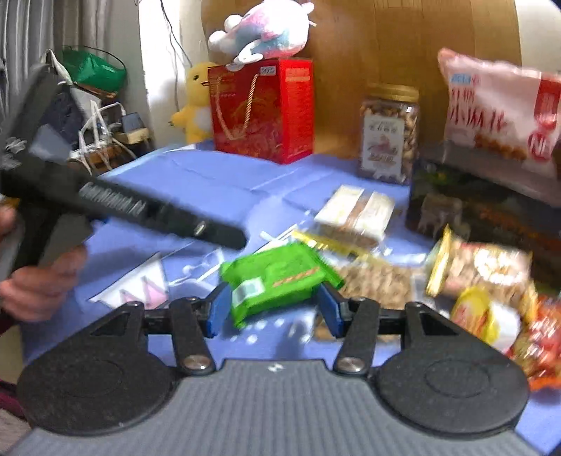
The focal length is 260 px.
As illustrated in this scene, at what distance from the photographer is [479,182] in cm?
17.8

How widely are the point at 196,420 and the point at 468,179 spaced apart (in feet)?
0.834

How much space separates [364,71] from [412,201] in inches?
12.08

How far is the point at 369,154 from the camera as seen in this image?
384 millimetres

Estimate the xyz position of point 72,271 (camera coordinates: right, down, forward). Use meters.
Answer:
(-0.139, 0.033, 0.138)

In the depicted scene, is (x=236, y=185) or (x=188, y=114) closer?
(x=236, y=185)

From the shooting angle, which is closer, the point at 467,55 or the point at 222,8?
the point at 467,55

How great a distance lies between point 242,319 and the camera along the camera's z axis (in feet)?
0.560

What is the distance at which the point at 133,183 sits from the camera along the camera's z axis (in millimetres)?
430

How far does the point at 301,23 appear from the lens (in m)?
0.371

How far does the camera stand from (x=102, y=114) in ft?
2.289

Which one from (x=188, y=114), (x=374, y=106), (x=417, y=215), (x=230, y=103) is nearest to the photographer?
(x=417, y=215)

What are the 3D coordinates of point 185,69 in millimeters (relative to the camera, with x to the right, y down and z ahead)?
(-298, -519, 729)

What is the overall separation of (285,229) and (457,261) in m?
0.173

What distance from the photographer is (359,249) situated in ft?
0.732

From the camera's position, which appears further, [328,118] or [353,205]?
[328,118]

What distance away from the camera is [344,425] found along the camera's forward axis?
38 millimetres

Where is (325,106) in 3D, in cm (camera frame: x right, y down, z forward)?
(10.8, -24.5, 49.7)

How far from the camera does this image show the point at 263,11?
34.3cm

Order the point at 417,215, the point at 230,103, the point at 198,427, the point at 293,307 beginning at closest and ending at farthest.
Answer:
the point at 198,427 → the point at 293,307 → the point at 417,215 → the point at 230,103

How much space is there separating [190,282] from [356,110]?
17.04 inches

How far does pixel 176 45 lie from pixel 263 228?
778mm

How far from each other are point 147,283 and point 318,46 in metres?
0.516
